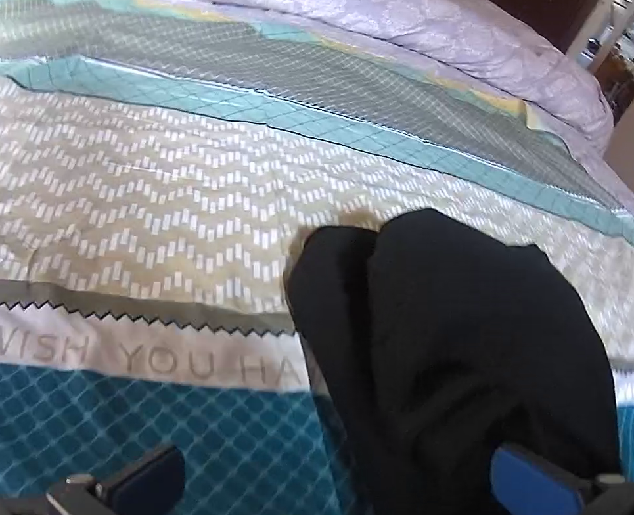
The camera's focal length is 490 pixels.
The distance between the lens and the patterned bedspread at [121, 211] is 33.5 centimetres.
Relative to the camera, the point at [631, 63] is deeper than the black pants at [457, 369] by 248.0 centimetres.
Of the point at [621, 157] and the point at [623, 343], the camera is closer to the point at [623, 343].
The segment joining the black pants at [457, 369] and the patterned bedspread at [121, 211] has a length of 25.1 centimetres.
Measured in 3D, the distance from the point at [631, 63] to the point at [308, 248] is 349.9 centimetres.
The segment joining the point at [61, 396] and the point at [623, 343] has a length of 53.5 centimetres.
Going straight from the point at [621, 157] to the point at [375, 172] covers 209.1 centimetres.
